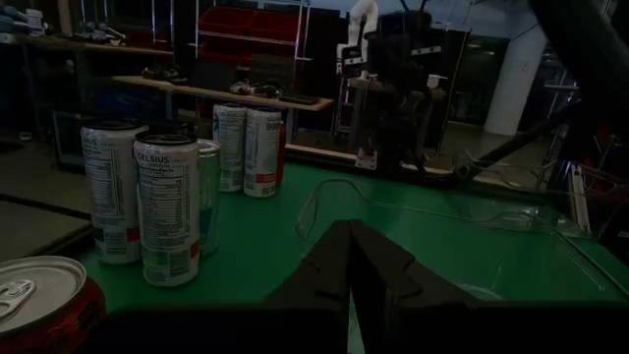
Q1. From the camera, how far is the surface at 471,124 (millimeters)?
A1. 4694

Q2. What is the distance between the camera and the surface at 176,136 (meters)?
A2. 0.304

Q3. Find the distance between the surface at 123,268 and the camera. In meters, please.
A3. 0.353

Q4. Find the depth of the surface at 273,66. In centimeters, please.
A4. 321.4

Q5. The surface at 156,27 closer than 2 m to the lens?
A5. Nope

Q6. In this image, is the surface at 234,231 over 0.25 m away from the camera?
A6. Yep

